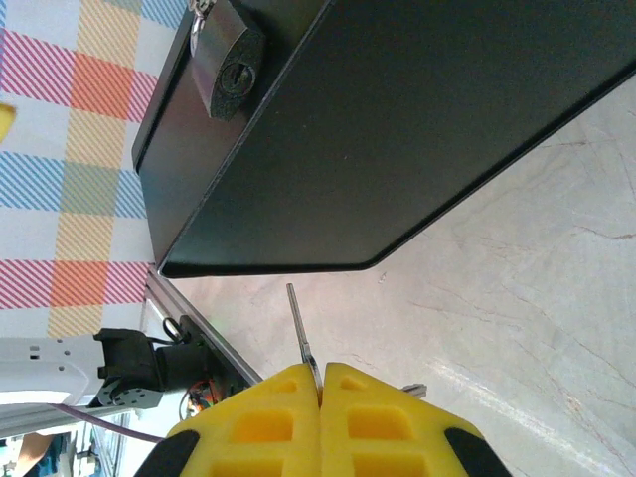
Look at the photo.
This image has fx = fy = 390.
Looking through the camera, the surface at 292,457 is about 5.7 centimetres away.
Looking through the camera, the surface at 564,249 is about 21.2 centimetres away.
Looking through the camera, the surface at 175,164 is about 18.3 centimetres away.
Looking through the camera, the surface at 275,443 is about 6.0 centimetres away.
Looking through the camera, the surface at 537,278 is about 22.3 centimetres away.
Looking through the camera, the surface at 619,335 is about 19.1 centimetres away.
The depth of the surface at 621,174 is 19.4 centimetres.
